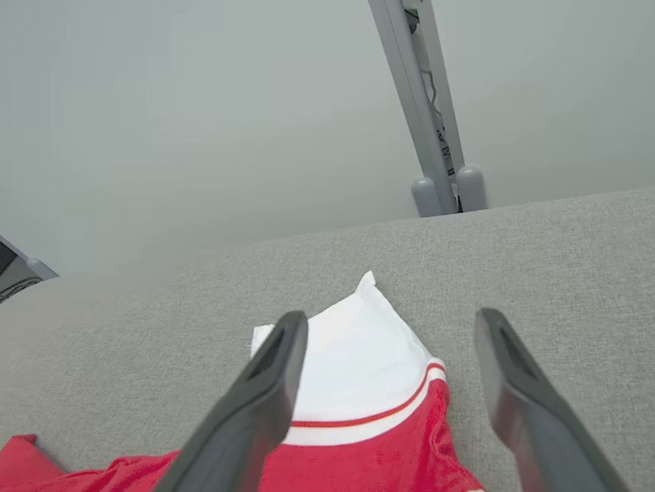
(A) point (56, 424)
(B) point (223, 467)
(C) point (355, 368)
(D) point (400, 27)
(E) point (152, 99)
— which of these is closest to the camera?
(B) point (223, 467)

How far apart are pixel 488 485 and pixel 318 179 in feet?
1.847

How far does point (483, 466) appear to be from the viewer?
0.201 m

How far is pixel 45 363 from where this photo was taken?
459 millimetres

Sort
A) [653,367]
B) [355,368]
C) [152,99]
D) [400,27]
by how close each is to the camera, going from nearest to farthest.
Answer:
[653,367]
[355,368]
[400,27]
[152,99]

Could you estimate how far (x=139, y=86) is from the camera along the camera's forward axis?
65.9 centimetres

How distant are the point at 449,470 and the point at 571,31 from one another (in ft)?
1.638

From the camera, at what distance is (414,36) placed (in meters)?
0.518

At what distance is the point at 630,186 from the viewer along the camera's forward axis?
0.558 m

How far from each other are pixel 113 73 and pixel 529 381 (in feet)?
2.418

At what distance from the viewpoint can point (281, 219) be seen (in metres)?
0.786

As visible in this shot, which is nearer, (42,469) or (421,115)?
(42,469)

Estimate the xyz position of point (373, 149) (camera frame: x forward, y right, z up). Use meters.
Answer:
(0.634, 0.071, 0.147)

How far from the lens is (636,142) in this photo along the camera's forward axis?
1.679ft

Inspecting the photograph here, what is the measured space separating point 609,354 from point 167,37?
63.5cm

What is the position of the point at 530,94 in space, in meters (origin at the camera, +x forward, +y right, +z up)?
(0.514, 0.265, 0.200)

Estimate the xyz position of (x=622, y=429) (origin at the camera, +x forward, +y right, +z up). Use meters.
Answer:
(0.187, 0.147, -0.092)

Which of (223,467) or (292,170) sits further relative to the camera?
(292,170)

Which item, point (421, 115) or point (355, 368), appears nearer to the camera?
point (355, 368)

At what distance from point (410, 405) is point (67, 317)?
450mm

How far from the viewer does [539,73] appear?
49.4cm

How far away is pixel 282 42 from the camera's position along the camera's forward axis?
1.830ft

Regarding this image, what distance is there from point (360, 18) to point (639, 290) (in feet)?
1.444
